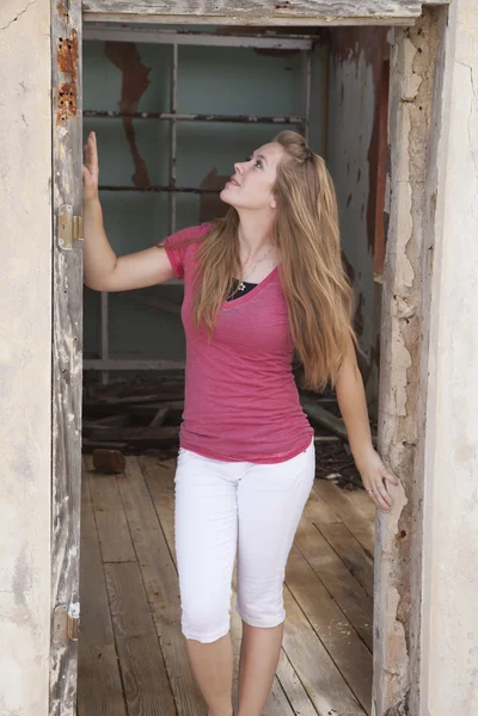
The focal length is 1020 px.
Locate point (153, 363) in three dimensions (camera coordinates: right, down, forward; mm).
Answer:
(-780, 49, 9281)

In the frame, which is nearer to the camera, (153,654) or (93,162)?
(93,162)

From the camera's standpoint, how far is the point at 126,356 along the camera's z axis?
31.4 feet

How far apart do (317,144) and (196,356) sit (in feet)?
23.1

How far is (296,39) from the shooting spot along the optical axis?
9.18 meters

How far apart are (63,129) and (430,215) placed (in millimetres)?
1067

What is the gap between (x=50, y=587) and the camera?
2.88 m

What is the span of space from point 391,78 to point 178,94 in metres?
6.63

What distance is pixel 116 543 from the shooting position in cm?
521

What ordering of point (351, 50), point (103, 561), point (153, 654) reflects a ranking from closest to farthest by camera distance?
point (153, 654), point (103, 561), point (351, 50)

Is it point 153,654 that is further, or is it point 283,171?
point 153,654

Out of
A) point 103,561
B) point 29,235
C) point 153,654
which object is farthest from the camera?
point 103,561

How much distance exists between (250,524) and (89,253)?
91cm

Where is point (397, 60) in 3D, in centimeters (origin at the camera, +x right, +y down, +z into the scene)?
(47, -88, 302)

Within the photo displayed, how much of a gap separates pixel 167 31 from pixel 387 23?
250 inches

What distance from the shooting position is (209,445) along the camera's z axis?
115 inches

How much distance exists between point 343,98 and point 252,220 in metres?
6.27

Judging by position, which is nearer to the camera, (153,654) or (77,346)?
(77,346)

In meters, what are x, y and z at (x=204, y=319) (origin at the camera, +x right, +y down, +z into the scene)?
(-0.10, -0.11, 2.92)

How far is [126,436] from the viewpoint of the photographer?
7199 millimetres

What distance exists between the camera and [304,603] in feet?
14.7

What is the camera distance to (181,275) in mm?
3148

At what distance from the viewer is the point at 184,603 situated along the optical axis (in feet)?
9.46
